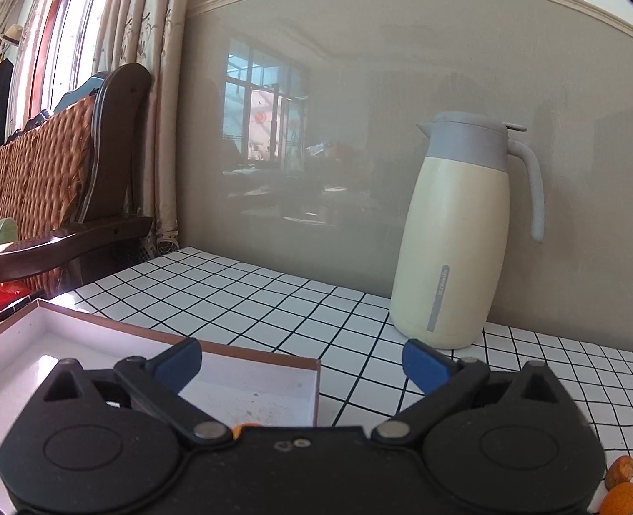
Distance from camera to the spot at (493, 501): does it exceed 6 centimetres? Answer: no
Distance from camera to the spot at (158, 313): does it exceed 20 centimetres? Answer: yes
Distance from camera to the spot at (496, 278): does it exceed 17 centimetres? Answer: yes
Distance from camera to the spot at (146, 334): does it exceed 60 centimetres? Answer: no
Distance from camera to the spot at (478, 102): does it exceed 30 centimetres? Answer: yes
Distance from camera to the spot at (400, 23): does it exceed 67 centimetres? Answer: no
